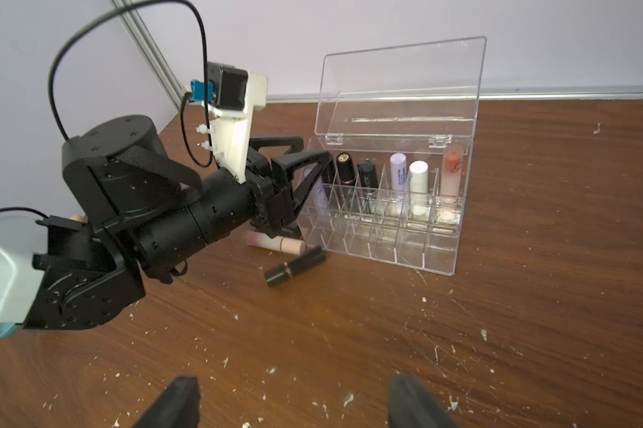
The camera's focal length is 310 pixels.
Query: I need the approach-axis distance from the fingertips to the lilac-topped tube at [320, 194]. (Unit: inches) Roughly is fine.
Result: 12 in
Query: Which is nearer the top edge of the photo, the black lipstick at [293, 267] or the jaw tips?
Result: the black lipstick at [293, 267]
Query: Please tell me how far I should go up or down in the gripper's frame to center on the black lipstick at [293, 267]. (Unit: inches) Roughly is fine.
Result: down 6 in
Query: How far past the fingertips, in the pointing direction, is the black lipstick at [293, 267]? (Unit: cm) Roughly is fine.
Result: 26 cm
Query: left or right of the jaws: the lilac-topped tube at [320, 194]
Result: right
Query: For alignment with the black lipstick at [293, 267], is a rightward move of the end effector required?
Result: yes
